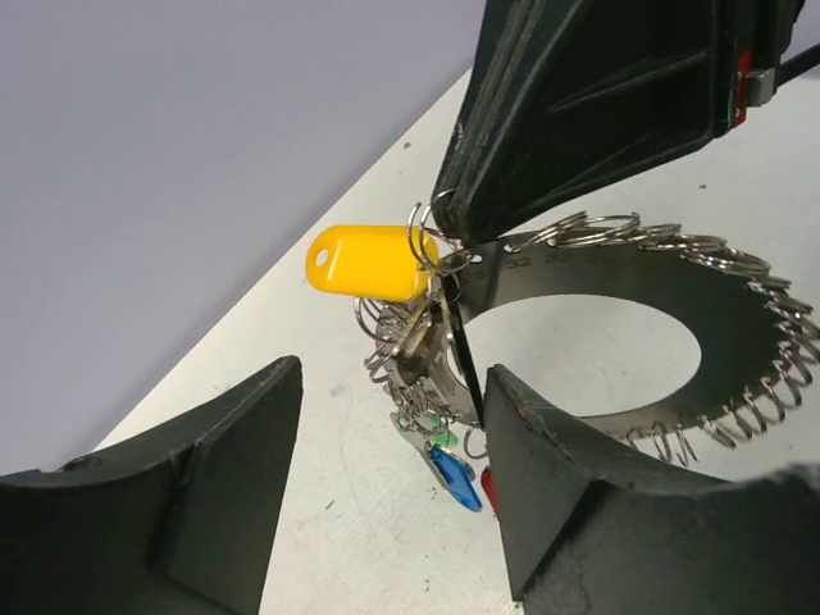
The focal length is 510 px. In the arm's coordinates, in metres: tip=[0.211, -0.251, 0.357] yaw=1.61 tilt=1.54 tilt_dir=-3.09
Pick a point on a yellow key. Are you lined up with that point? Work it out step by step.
Yellow key: at (360, 262)
Going straight down, the gripper lands at: (423, 412)
Offset right in the picture ~ 0.001 m
Offset up in the picture ~ 0.023 m
Picture right, in the arm's axes = (cos(yaw), sin(yaw)) = (cos(1.61), sin(1.61)) = (-0.039, 0.999)
Picture up, in the arm's axes = (-sin(yaw), cos(yaw)) = (-0.999, -0.039)
Move = offset right * picture right + offset up * picture up = 0.001 * (-0.039, 0.999) + 0.023 * (-0.999, -0.039) = (-0.023, 0.000) m
Goal = tip + move = (0.211, -0.251) + (-0.023, 0.000) = (0.188, -0.251) m
Distance to move = sqrt((-0.023)**2 + 0.000**2) = 0.023 m
Lined up (within 0.02 m)? 0.023 >= 0.02, so no
